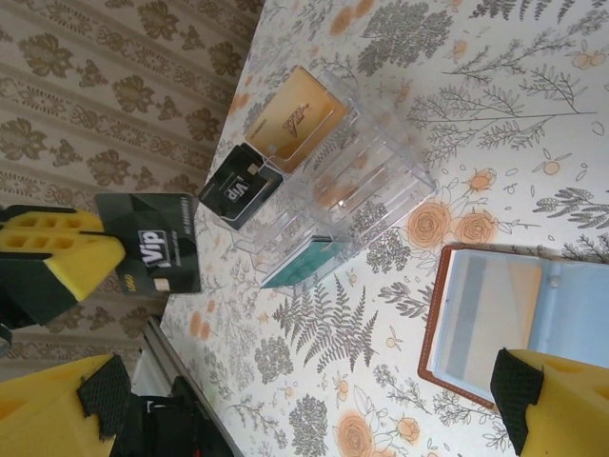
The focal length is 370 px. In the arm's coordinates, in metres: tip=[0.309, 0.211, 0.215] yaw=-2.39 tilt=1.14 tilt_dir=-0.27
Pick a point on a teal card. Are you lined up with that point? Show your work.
Teal card: pixel (304, 265)
Where the gripper would land if lowered vertically: (571, 383)
Gap right in the image ≈ -0.194 m
Gap up in the image ≈ 0.121 m
Image right, in the arm's axes = (cos(yaw), sin(yaw)) = (cos(-2.39), sin(-2.39)) = (-0.731, -0.683)
Image up, in the arm's axes = (-sin(yaw), cos(yaw)) = (0.683, -0.731)
Move = gap right × image right + gap up × image up = -0.194 × (-0.731, -0.683) + 0.121 × (0.683, -0.731) = (0.224, 0.044) m
Target = tip + move = (0.309, 0.211) + (0.224, 0.044) = (0.533, 0.255) m
Length of the move = √(0.224² + 0.044²) = 0.228 m
Lined up (within 0.02 m)? 0.228 ≥ 0.02, so no
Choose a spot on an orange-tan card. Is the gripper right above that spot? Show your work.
Orange-tan card: pixel (295, 114)
Where the gripper would land if lowered vertically: (571, 383)
Gap right in the image ≈ -0.123 m
Gap up in the image ≈ 0.227 m
Image right, in the arm's axes = (cos(yaw), sin(yaw)) = (cos(-2.39), sin(-2.39)) = (-0.731, -0.683)
Image up, in the arm's axes = (-sin(yaw), cos(yaw)) = (0.683, -0.731)
Move = gap right × image right + gap up × image up = -0.123 × (-0.731, -0.683) + 0.227 × (0.683, -0.731) = (0.245, -0.082) m
Target = tip + move = (0.309, 0.211) + (0.245, -0.082) = (0.554, 0.129) m
Length of the move = √(0.245² + (-0.082)²) = 0.258 m
Lined up (within 0.02 m)? 0.258 ≥ 0.02, so no
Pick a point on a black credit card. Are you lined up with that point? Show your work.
Black credit card: pixel (147, 243)
Where the gripper would land if lowered vertically: (571, 383)
Gap right in the image ≈ -0.146 m
Gap up in the image ≈ 0.083 m
Image right, in the arm's axes = (cos(yaw), sin(yaw)) = (cos(-2.39), sin(-2.39)) = (-0.731, -0.683)
Image up, in the arm's axes = (-sin(yaw), cos(yaw)) = (0.683, -0.731)
Move = gap right × image right + gap up × image up = -0.146 × (-0.731, -0.683) + 0.083 × (0.683, -0.731) = (0.163, 0.039) m
Target = tip + move = (0.309, 0.211) + (0.163, 0.039) = (0.472, 0.250) m
Length of the move = √(0.163² + 0.039²) = 0.168 m
Lined up (within 0.02 m)? 0.168 ≥ 0.02, so no
